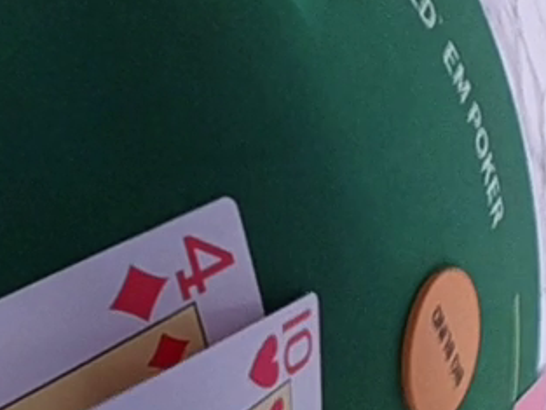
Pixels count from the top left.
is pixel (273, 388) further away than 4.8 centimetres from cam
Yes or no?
yes

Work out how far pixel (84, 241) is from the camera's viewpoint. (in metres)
Estimated at 0.094 metres.

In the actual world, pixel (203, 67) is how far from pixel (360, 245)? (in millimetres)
Best guess: 63 millimetres.

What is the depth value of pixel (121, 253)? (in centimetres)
9.9 centimetres.

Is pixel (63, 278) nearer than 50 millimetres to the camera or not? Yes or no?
no

